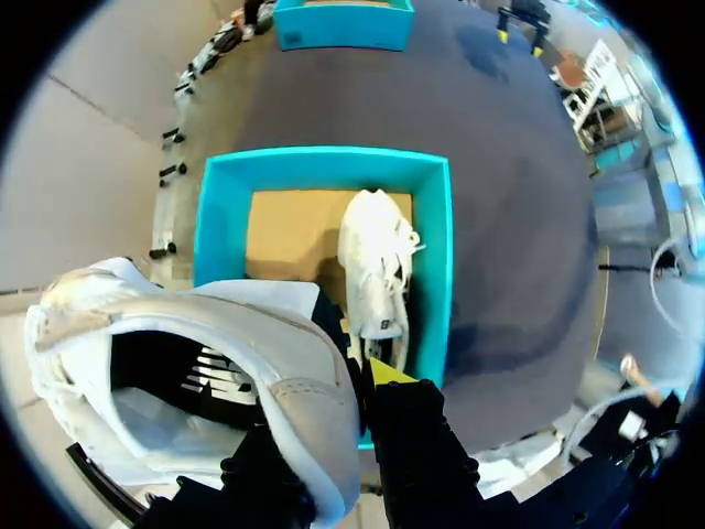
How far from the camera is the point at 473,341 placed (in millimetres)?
388

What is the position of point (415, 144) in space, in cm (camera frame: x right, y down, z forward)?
(12.2, -23.4, 38.0)

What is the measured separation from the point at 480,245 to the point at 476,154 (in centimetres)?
18.9

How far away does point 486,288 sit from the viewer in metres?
0.387

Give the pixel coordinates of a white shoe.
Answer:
[210,365]

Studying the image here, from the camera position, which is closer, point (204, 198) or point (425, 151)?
point (204, 198)

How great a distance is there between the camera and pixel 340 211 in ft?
1.226

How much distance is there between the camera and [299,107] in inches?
14.69

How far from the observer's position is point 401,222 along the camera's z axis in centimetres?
30.1

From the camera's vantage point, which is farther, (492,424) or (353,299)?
(492,424)

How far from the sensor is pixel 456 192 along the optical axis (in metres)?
0.383

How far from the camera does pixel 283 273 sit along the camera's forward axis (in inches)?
14.62

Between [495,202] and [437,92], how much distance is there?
0.277 m

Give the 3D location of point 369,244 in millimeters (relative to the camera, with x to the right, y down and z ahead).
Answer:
(24, -33, 293)

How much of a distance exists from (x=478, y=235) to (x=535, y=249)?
167 millimetres

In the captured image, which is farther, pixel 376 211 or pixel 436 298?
pixel 376 211

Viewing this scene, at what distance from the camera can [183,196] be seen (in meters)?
1.123

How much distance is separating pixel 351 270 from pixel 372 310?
5.9cm
